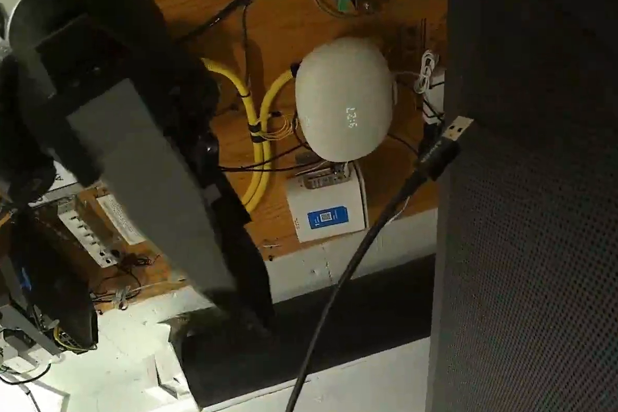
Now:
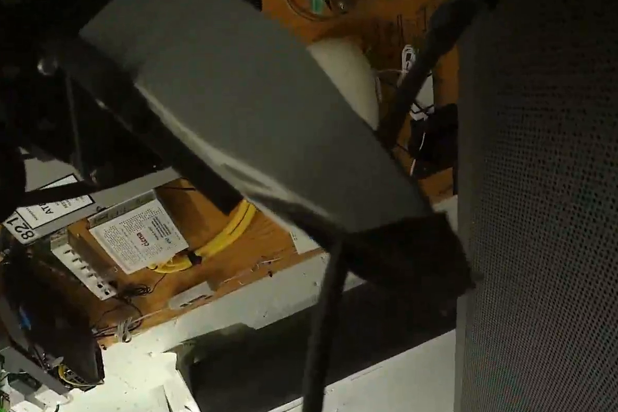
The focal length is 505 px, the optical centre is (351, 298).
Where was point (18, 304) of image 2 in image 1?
[21, 265]
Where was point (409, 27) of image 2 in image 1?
[432, 31]
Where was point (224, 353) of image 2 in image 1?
[218, 330]
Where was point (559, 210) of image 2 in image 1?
[511, 277]
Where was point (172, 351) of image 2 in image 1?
[167, 323]
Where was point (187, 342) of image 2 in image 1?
[182, 315]
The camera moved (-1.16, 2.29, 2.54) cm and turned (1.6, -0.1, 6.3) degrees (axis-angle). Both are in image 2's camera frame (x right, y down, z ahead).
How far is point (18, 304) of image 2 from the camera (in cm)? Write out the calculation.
Same point in image 1: (21, 265)
Lens distortion: too large to triangulate
Depth ≈ 104.9 cm
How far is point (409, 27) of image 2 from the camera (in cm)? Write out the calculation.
Same point in image 1: (432, 31)
Lens distortion: too large to triangulate
Depth ≈ 111.4 cm
